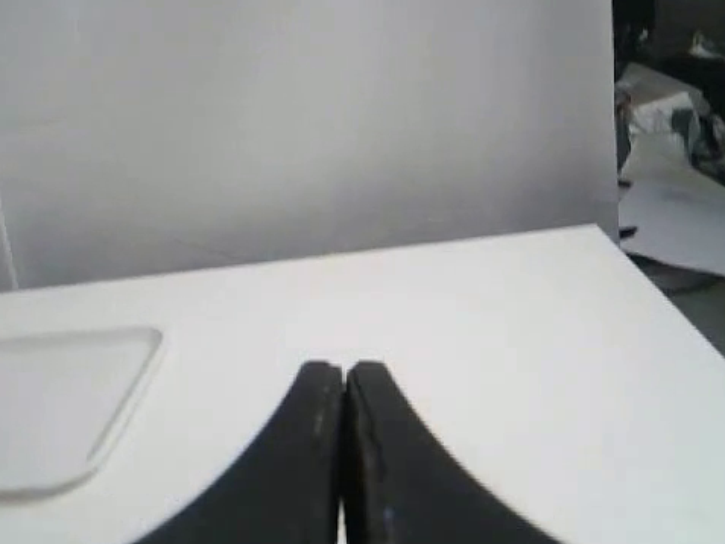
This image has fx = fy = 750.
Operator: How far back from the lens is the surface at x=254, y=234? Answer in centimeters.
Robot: ~81.9 centimeters.
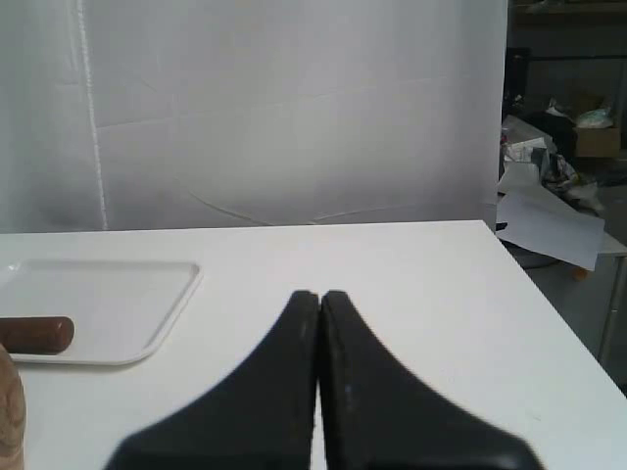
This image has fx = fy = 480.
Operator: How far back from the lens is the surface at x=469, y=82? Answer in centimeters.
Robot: ~74.2 centimeters.
